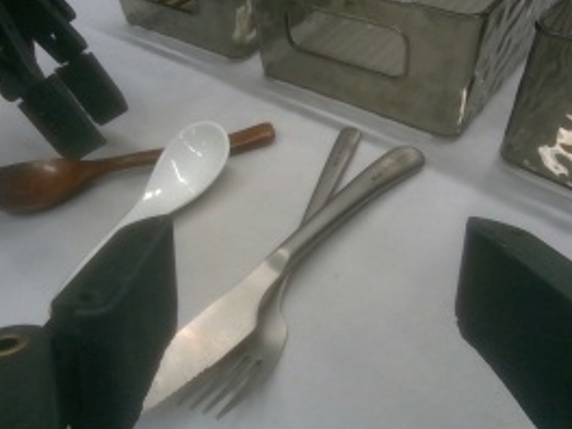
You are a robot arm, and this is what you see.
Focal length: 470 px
Prompt: Which lies at the greater depth: the spot at pixel (126,124) or the knife at (293,256)?
Response: the spot at pixel (126,124)

Prompt: Does the camera see the spot at pixel (213,120) at a greater distance than the spot at pixel (445,68)?
Response: yes

Prompt: please estimate depth for the spot at pixel (170,79)
Use cm.
Response: 35.5 cm

Prompt: Which one is closer to the lens, the spot at pixel (183,68) or the spot at pixel (352,191), in this image?
Response: the spot at pixel (352,191)

Prompt: Estimate the distance from the camera to the spot at pixel (436,241). Use cm.
Response: 23.1 cm

Prompt: Say how far the knife at (293,256) is from the spot at pixel (352,191). Use cm.
Response: 5.1 cm

